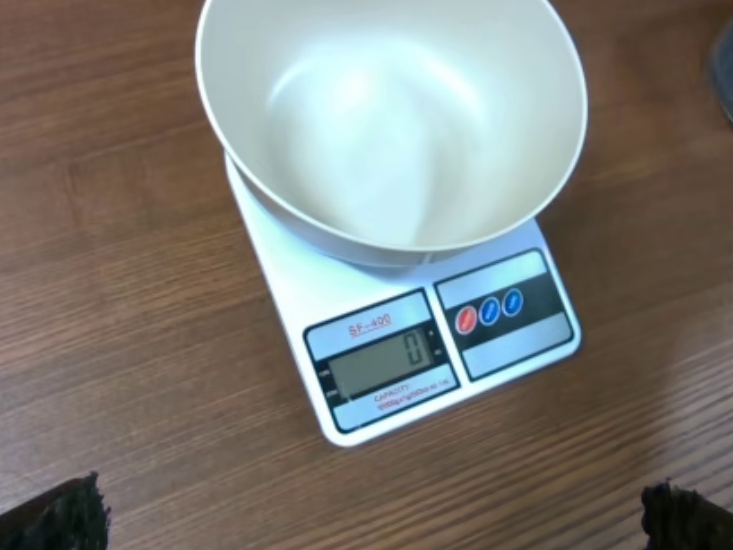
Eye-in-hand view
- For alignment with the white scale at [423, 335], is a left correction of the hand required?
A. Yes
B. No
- B
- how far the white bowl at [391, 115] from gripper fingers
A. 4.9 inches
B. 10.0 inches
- B
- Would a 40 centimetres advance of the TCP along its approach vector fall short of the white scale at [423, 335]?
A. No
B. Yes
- A
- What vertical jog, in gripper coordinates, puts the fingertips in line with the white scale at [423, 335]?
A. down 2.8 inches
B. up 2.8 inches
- A
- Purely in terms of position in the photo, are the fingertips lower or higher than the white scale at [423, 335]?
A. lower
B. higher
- A
